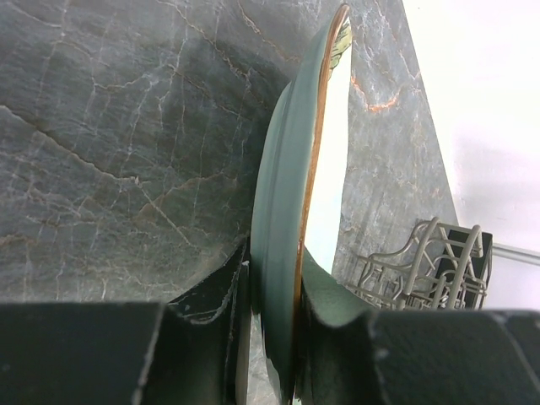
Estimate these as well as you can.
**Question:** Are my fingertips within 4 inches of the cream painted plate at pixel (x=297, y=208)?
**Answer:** yes

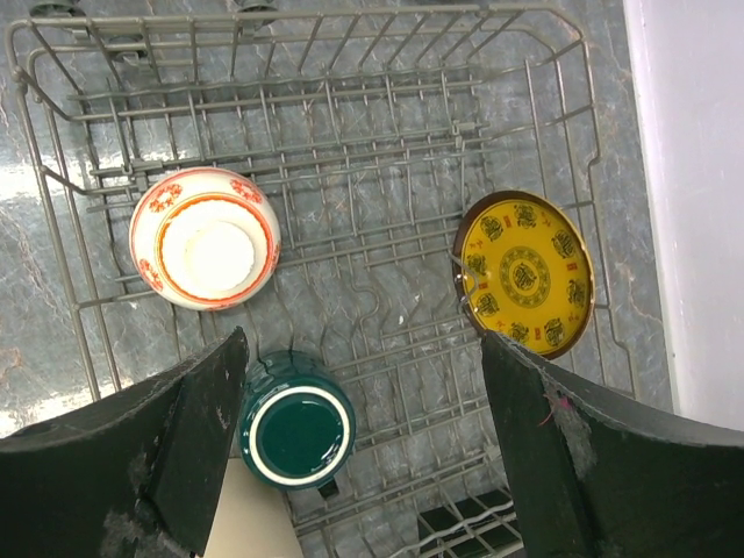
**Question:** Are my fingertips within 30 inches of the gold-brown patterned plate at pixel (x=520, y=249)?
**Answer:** yes

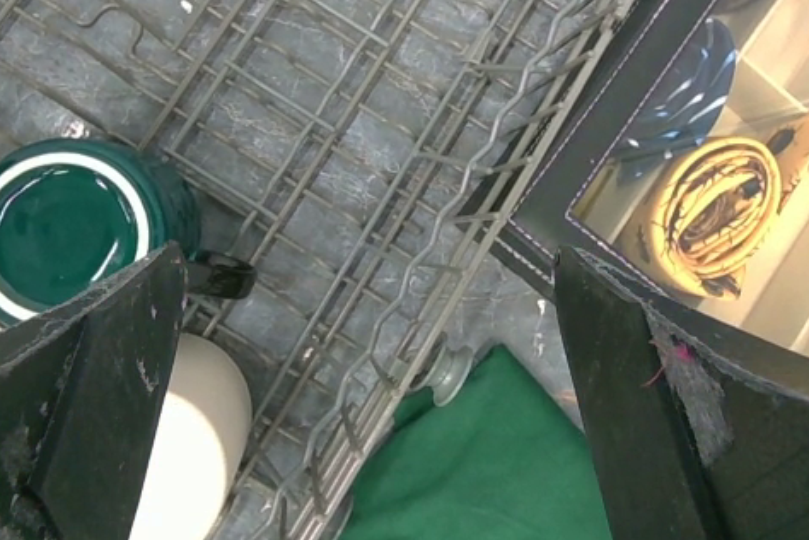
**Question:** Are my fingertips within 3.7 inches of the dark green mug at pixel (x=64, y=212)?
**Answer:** no

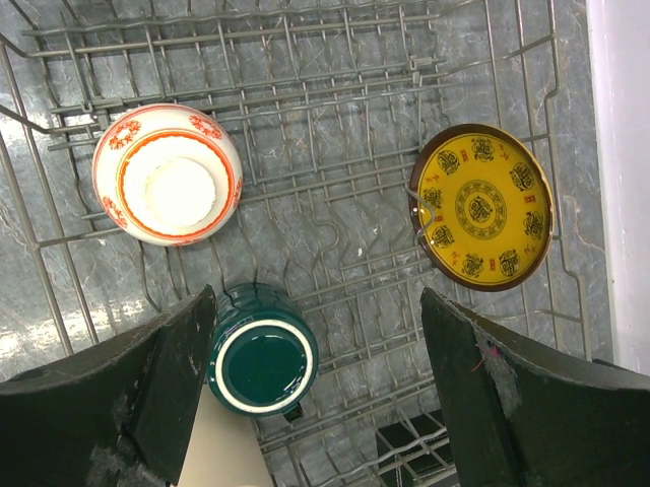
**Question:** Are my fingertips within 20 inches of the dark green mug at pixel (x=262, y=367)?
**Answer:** yes

